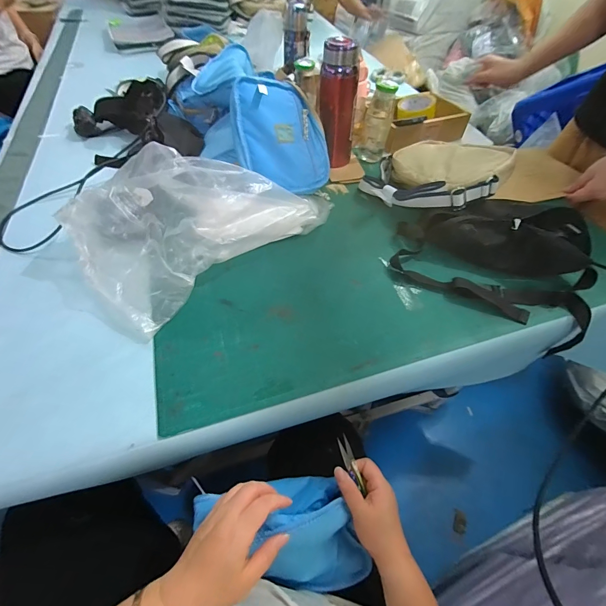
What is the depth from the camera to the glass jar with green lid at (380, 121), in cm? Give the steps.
Opposite edges: (387, 80), (367, 162)
Physical span parallel to the image plane ≈ 19.9 cm
Span in pixels = √((387 - 367)² + (162 - 80)²) = 84 px
Focal length ≈ 310 px
Depth = focal length · physical span / span in pixels = 310 · 19.9 / 84 = 73.4 cm
